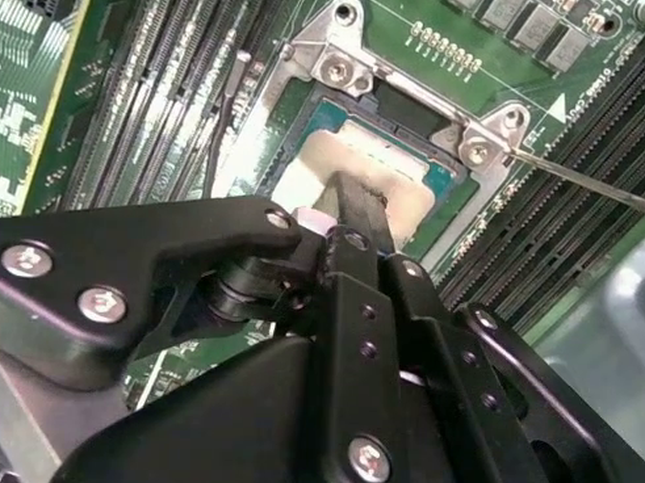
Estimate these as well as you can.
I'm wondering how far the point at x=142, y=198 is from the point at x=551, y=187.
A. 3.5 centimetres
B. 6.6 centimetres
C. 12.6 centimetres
C. 12.6 centimetres

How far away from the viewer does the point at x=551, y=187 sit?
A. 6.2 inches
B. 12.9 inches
A. 6.2 inches

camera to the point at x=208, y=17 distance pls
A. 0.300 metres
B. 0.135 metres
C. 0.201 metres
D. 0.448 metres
B. 0.135 metres

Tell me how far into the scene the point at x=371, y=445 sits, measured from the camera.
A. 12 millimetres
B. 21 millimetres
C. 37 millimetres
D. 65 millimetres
D. 65 millimetres

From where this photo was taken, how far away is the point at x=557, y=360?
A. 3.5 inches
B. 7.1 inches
B. 7.1 inches

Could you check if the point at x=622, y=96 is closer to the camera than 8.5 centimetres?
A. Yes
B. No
B. No

